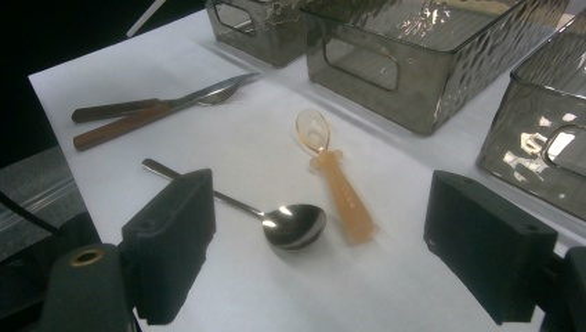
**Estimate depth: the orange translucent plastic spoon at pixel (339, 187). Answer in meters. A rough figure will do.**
approx. 0.22 m

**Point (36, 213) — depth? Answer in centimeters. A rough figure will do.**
approx. 111 cm

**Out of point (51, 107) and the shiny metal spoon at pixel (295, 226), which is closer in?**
the shiny metal spoon at pixel (295, 226)

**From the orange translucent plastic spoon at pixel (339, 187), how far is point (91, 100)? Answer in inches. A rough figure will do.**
approx. 13 in

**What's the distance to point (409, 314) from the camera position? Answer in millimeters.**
approx. 164 mm

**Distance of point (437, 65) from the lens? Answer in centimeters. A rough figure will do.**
approx. 20 cm

